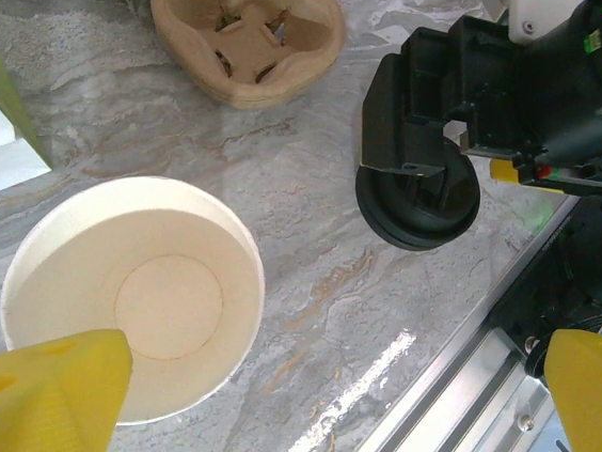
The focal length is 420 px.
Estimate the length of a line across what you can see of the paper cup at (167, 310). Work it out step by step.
Actual size ≈ 8.8 cm
Endpoints: (39, 223), (242, 361)
Apparent size = √((242 − 39)² + (361 − 223)²) = 245 px
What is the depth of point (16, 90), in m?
0.265
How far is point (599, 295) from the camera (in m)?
0.302
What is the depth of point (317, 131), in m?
0.313
